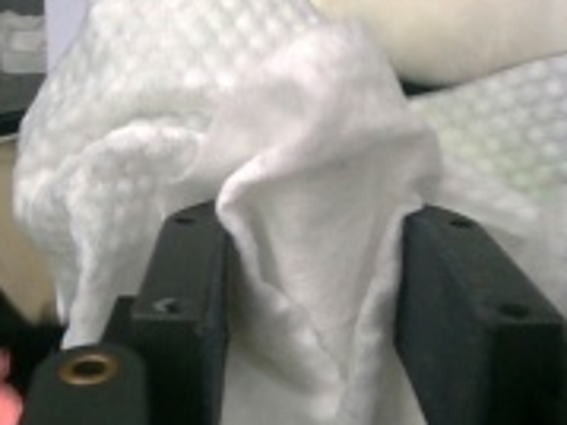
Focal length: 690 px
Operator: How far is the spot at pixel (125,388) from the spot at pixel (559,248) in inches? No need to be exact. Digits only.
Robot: 3
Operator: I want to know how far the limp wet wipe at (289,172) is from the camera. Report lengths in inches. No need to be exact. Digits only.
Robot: 4
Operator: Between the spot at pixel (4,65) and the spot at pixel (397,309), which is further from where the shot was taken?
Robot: spot at pixel (4,65)
